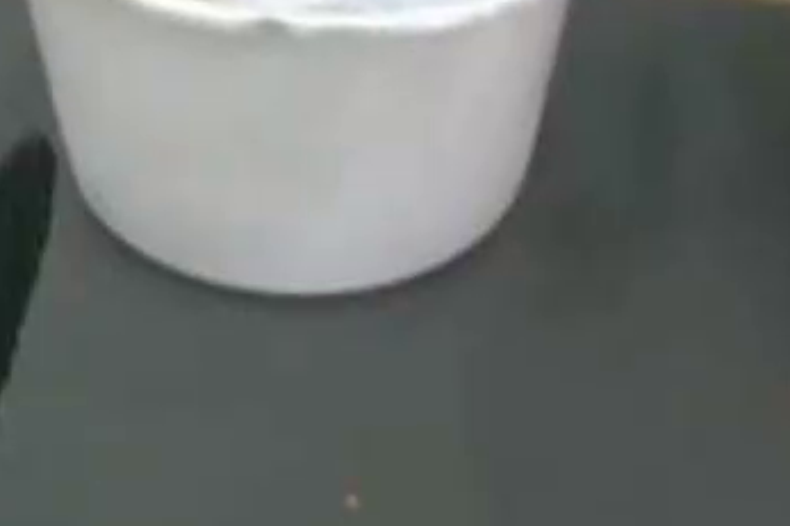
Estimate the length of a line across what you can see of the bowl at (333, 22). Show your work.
True span ≈ 17.8 cm
Edge pixels: (33, 22), (563, 22)
Apparent span = 563 − 33 = 530 px
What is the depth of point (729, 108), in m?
0.513
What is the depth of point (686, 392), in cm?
36.4
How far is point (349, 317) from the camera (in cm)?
38.3
